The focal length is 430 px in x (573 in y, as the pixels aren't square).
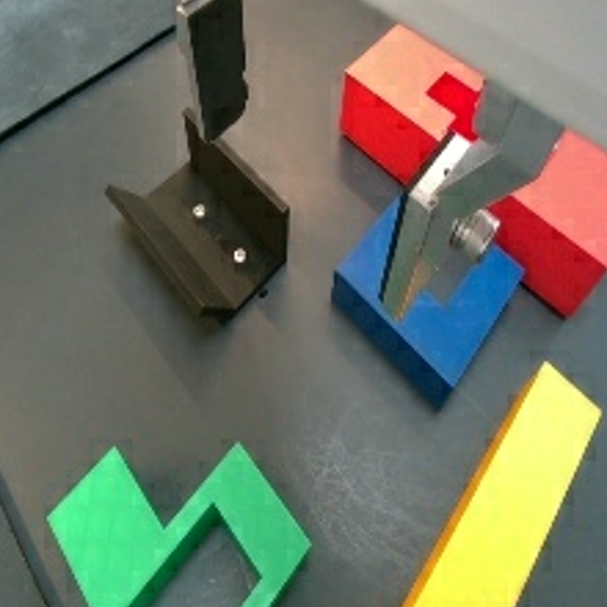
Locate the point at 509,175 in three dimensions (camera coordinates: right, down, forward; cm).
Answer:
(4.4, -2.1, 9.5)

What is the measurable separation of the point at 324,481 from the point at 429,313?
11.2cm

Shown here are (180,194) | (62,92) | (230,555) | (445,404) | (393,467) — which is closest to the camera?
(230,555)

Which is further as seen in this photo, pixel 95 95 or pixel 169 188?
pixel 95 95

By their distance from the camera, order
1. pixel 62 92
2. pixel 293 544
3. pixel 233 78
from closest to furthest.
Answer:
pixel 233 78, pixel 293 544, pixel 62 92

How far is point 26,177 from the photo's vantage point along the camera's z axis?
0.377 m

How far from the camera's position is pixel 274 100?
0.436 meters

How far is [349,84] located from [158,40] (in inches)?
9.35

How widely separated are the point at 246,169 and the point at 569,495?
0.906 feet

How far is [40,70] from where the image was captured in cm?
40.2

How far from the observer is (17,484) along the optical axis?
26.9cm

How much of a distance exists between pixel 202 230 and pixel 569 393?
275mm

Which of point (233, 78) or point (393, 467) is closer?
point (233, 78)

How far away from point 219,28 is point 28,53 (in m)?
0.364

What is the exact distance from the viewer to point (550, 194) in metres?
0.324

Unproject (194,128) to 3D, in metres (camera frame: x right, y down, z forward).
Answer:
(-0.091, -0.110, 0.350)

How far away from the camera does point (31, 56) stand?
39.8 centimetres

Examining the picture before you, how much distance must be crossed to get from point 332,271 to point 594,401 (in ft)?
0.655

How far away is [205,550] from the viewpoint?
260 millimetres

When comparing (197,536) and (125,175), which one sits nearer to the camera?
(197,536)

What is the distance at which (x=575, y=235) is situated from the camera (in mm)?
308

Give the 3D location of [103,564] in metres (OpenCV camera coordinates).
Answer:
(-0.107, 0.105, 0.226)

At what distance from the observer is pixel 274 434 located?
0.293 metres
